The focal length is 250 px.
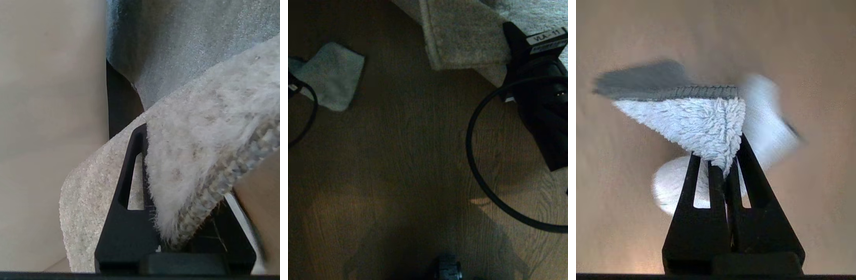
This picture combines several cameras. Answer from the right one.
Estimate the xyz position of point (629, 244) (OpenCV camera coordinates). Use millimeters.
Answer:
(-105, 126, 295)

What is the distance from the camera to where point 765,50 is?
0.987ft

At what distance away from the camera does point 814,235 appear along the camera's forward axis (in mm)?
331

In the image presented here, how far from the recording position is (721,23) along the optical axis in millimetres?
287

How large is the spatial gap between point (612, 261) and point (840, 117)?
33.2 cm

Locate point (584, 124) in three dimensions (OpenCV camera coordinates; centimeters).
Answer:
(-14.6, -1.7, 27.0)

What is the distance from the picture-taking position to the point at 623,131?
10.95 inches

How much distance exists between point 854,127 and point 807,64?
101 millimetres

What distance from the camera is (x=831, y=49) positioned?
317 mm

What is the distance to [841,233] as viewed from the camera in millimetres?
337

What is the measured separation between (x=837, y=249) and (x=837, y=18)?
28.9 centimetres

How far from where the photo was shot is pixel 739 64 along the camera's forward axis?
29.4 cm

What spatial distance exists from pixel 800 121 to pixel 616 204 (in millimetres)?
244

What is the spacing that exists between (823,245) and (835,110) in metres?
0.175

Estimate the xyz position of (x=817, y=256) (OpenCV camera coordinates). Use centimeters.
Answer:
(13.2, 15.1, 33.3)

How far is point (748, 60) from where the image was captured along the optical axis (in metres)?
0.296

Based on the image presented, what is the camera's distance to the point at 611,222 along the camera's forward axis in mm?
290

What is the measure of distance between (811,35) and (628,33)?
0.212 m
